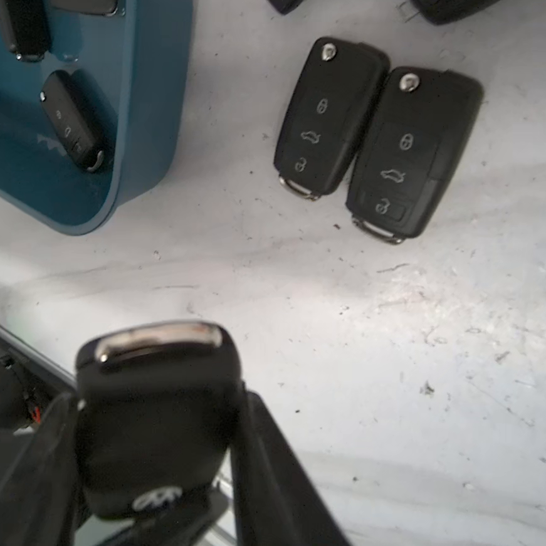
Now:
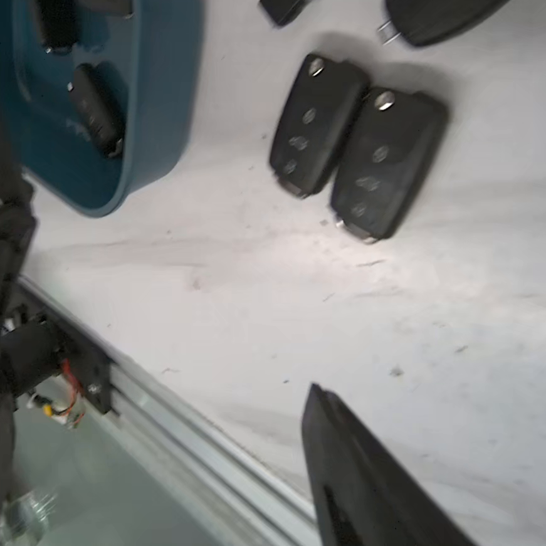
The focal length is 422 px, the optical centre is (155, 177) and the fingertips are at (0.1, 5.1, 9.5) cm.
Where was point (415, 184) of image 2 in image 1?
[447, 172]
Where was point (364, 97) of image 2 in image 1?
[384, 80]
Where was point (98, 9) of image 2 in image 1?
[75, 9]
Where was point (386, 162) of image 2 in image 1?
[414, 149]
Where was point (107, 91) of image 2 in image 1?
[84, 99]
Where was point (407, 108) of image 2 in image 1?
[437, 86]
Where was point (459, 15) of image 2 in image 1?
out of view
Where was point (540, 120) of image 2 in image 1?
out of view
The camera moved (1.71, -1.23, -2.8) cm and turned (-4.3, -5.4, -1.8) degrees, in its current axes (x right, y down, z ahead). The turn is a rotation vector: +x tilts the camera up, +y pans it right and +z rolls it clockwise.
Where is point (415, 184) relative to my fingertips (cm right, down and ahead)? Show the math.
Same point in image 1: (447, 172)
Lens distortion: small
With the camera's turn undone = (447, 172) rotated by (4.3, 5.4, 1.8) degrees = (512, 149)
Disparity in x = 512 − 415 = 97 px
Pixels from centre = 512 − 155 = 357 px
Depth = (focal length × move right − pixels from centre × move ahead) ÷ disparity = (422 × 1.71 − 357 × (-2.8)) ÷ 97 = (721.62 − (-999.6)) ÷ 97 = 1721.22 ÷ 97 = 17.7 cm
Right of the camera = (x − centre x) × depth ÷ focal length = (415 − 155) × 17.7 ÷ 422 = 10.9 cm
Down from the camera = (y − centre y) × depth ÷ focal length = (184 − 177) × 17.7 ÷ 422 = 0.3 cm
From the fingertips = (right, down, depth) − fingertips = (10.9, 0.3, 17.7) − (0.1, 5.1, 9.5) = (10.8, -4.8, 8.2) cm
Between the fingers? no
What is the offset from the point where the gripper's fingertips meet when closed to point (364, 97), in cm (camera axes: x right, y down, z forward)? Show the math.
Same point in image 1: (384, 80)
Lens distortion: small
With the camera's turn undone = (384, 80) rotated by (4.3, 5.4, 1.8) degrees = (448, 48)
Disparity in x = 448 − 364 = 84 px
Pixels from centre = 448 − 155 = 293 px
Depth = (focal length × move right − pixels from centre × move ahead) ÷ disparity = (422 × 1.71 − 293 × (-2.8)) ÷ 84 = (721.62 − (-820.4)) ÷ 84 = 1542.02 ÷ 84 = 18.4 cm
Right of the camera ≈ 9.1 cm
Down from the camera ≈ -3.2 cm
From the fingertips = (right, down, depth) − fingertips = (9.1, -3.2, 18.4) − (0.1, 5.1, 9.5) = (9.0, -8.3, 8.9) cm
Between the fingers? no
